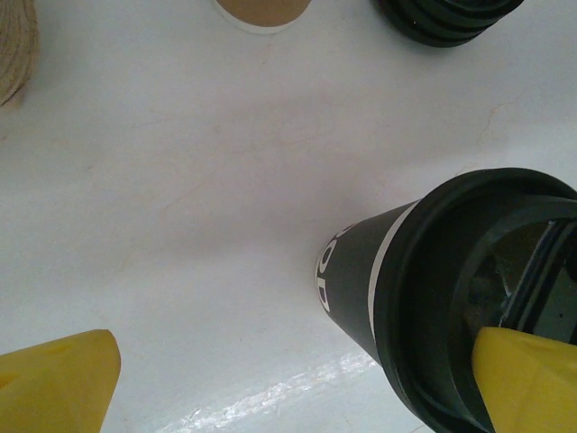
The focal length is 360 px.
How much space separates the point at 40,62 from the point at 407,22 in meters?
0.21

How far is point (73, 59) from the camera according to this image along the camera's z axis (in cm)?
19.1

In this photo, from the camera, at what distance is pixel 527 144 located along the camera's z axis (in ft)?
0.85

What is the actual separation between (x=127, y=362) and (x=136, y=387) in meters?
0.01

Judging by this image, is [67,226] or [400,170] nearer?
[67,226]

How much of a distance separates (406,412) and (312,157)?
170mm

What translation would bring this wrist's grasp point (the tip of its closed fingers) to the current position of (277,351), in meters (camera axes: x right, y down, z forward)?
(-0.008, 0.043, 0.110)

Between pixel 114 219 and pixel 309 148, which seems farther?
pixel 309 148

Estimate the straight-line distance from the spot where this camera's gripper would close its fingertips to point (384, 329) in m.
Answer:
0.03

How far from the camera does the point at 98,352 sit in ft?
0.28

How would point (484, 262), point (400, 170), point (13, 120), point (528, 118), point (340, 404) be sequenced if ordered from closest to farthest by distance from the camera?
point (484, 262), point (13, 120), point (340, 404), point (400, 170), point (528, 118)

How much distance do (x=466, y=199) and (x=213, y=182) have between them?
137 mm

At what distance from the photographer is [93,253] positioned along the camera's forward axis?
186mm

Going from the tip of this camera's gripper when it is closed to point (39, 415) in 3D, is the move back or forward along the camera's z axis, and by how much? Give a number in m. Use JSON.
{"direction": "back", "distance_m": 0.026}

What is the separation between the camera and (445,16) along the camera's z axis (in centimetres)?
20.2

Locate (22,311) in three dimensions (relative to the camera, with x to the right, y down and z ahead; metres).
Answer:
(-0.134, 0.048, 0.176)

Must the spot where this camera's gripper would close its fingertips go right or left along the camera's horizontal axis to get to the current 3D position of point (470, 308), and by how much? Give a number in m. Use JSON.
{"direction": "right", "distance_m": 0.047}

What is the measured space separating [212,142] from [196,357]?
12.1 cm

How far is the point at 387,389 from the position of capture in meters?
0.22

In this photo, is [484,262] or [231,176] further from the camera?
[231,176]

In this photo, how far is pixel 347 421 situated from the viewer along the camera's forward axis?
0.21m

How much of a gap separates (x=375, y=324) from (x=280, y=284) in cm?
10.3

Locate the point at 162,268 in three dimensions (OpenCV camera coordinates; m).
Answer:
(-0.069, 0.029, 0.193)

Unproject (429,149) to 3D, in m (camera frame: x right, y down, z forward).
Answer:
(0.095, -0.045, 0.239)

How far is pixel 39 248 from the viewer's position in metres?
0.18

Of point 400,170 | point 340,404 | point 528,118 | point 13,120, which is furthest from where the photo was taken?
point 528,118

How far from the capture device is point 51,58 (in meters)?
0.19
